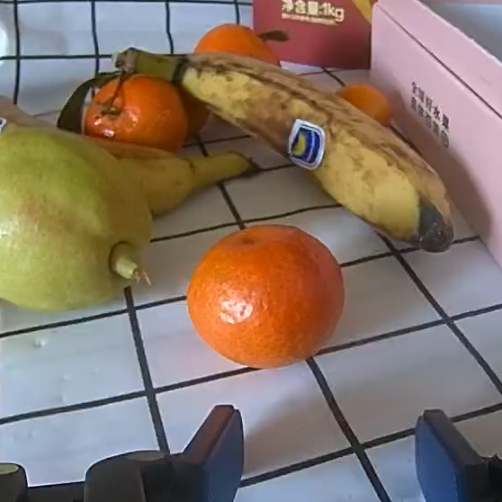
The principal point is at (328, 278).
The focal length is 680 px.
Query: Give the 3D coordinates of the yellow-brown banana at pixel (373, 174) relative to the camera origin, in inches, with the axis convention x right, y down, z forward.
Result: (0.7, -1.3, 9.1)
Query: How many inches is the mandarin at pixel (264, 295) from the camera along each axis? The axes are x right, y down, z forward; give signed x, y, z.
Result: (-0.6, 0.3, 6.8)
